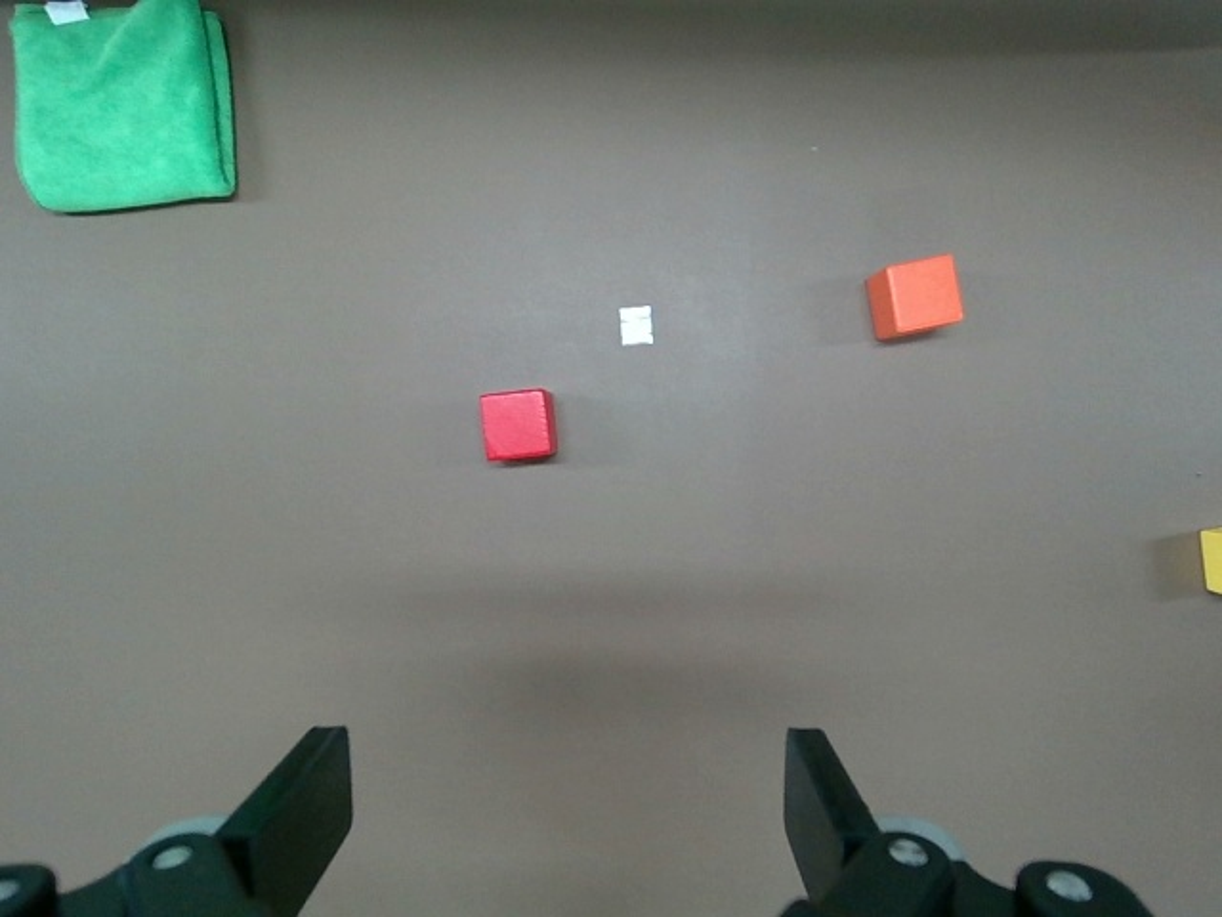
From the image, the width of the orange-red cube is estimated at 63 millimetres.
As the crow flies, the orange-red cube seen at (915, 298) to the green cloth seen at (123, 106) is 623 millimetres.
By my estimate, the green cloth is 571 millimetres from the camera.
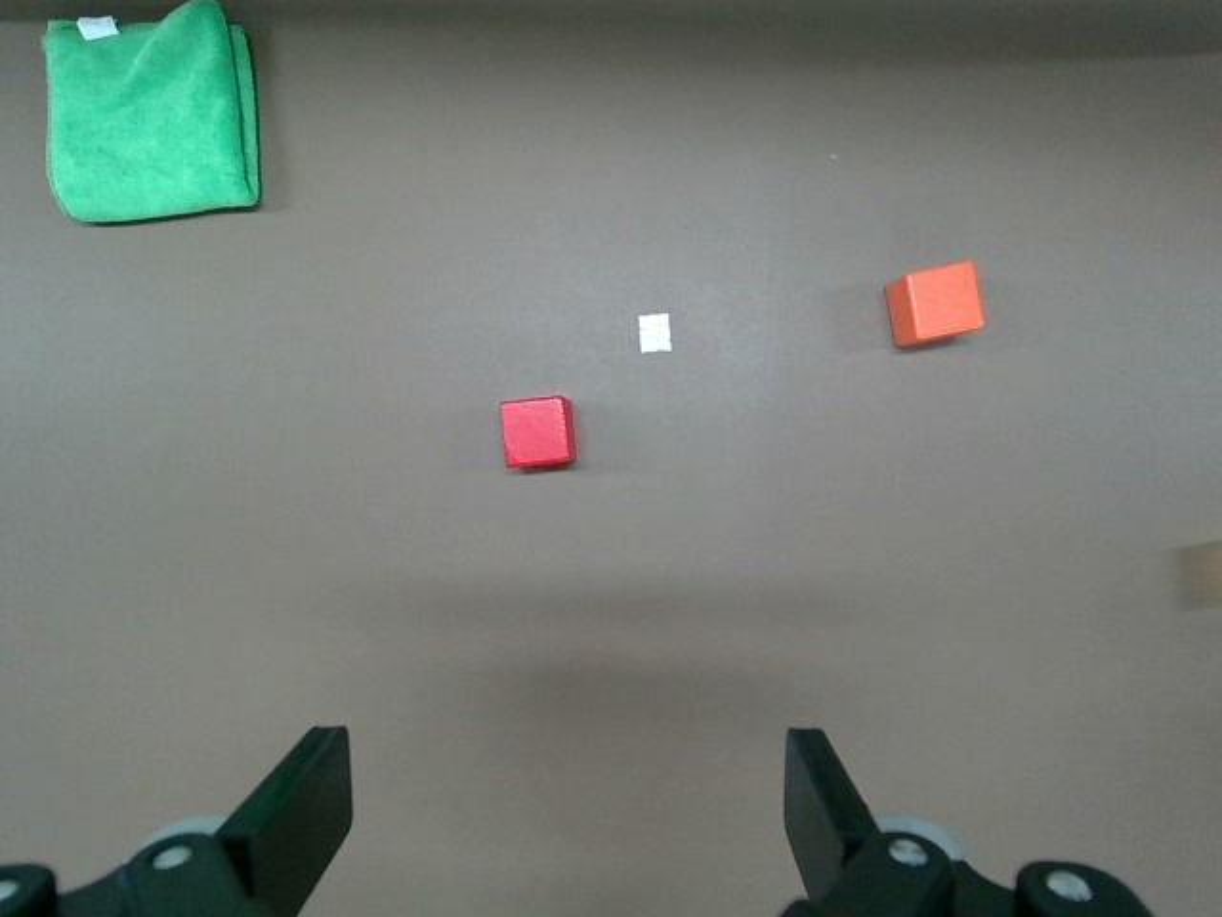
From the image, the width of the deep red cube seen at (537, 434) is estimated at 54 millimetres.
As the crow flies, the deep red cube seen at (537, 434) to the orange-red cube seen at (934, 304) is 304 millimetres.
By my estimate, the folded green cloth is 581 millimetres from the camera.
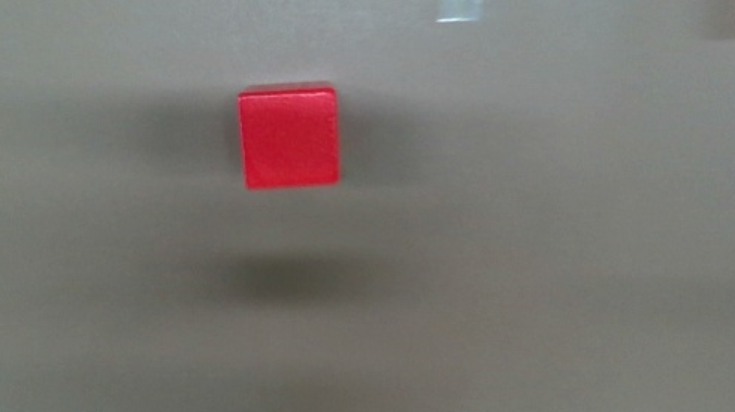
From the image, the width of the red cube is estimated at 51 millimetres.
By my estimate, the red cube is 298 millimetres from the camera.
